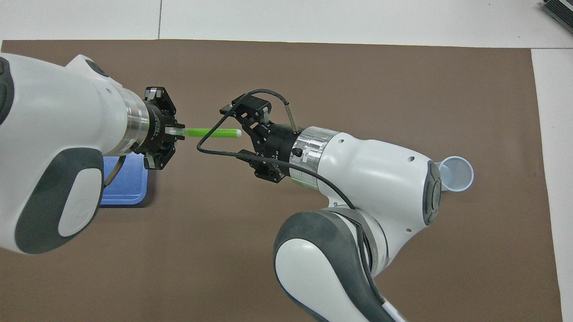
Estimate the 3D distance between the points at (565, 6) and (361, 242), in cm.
110.3
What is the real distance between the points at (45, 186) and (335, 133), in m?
0.310
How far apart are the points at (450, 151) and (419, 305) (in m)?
0.438
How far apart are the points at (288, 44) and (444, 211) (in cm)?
66.5
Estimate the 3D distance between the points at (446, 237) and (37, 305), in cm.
112.3
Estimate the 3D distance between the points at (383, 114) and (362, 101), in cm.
7.3
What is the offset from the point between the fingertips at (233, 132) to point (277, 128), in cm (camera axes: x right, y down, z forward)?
8.3, 0.3, -9.8
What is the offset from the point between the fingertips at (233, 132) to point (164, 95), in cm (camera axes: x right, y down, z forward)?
-9.9, -5.4, -6.1
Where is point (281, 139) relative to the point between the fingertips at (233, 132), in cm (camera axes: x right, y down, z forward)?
8.9, 2.0, -11.6
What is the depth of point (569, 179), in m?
0.885
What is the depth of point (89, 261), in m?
0.824
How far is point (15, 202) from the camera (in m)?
0.257
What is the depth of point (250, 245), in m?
0.848
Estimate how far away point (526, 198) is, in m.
0.873
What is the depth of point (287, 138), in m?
0.430
